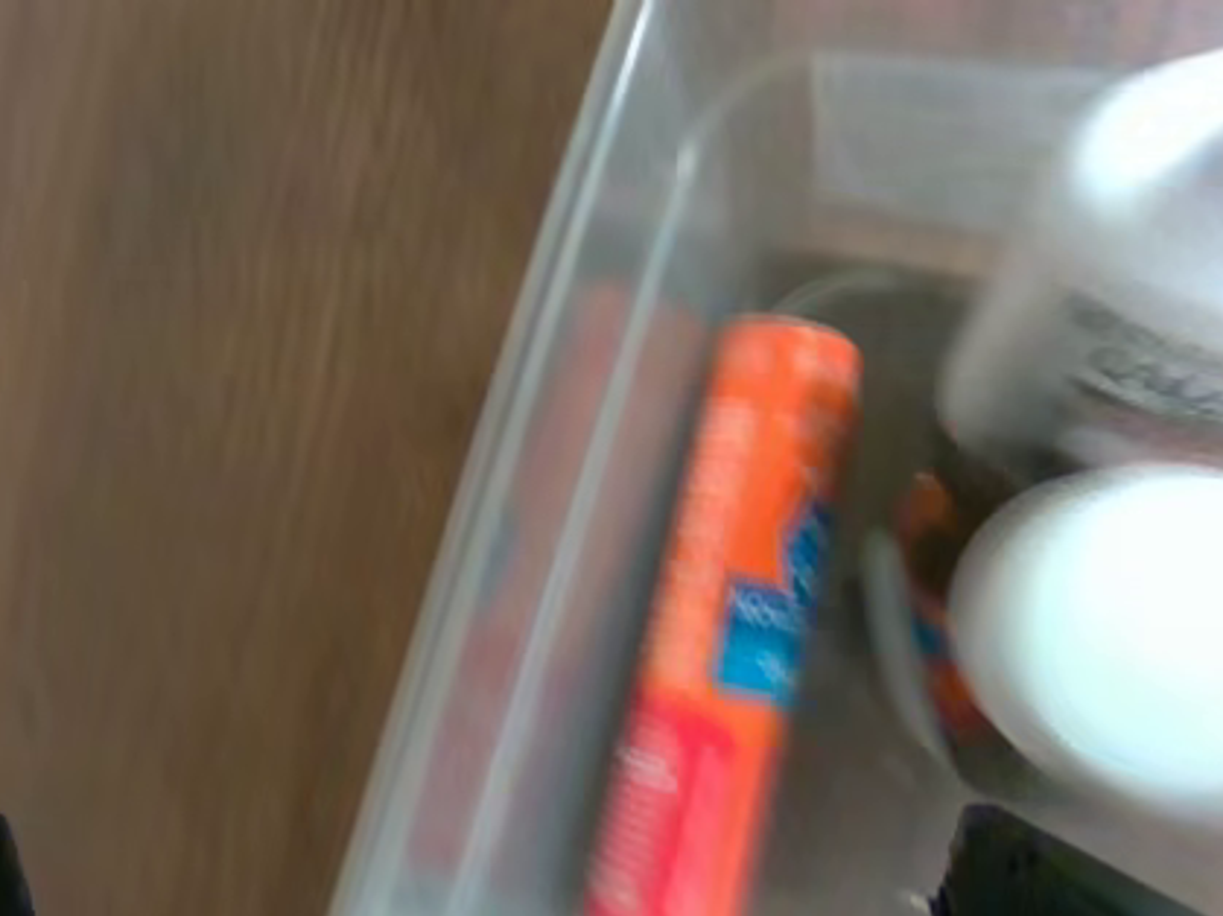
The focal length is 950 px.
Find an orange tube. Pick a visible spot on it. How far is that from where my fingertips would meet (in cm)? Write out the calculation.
Where the fingertips would meet: at (484, 861), depth ≈ 9.5 cm
Orange tube: at (707, 672), depth ≈ 17.7 cm
Forward = object depth - fingertip depth = 17.7 - 9.5 = 8.2 cm
Right of the fingertips ≈ 4.1 cm
Down from the fingertips ≈ -0.7 cm
Straight-line distance = √(forward² + right² + down²) = √(8.2² + 4.1² + (-0.7)²) = 9.2 cm
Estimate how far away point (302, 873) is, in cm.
23.9
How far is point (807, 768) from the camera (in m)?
0.199
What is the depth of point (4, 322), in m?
0.291
